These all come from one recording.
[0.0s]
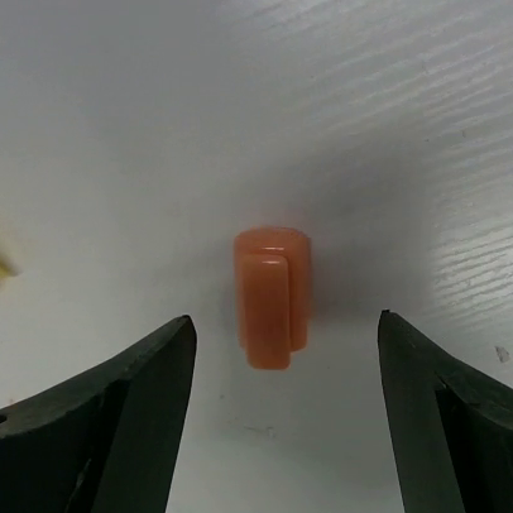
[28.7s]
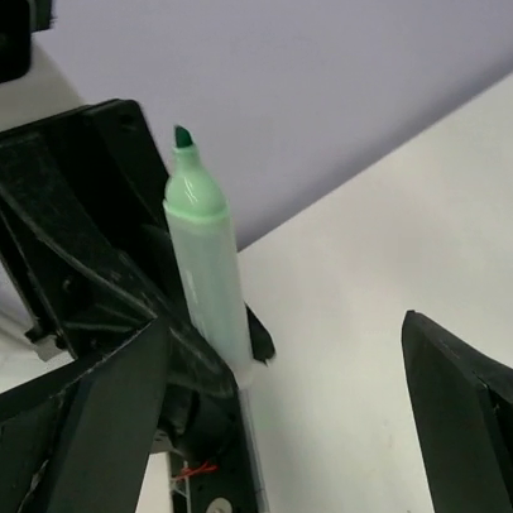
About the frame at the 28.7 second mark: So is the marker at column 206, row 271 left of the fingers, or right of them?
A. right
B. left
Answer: B
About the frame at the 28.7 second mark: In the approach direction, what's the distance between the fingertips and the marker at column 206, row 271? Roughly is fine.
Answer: 0.02 meters
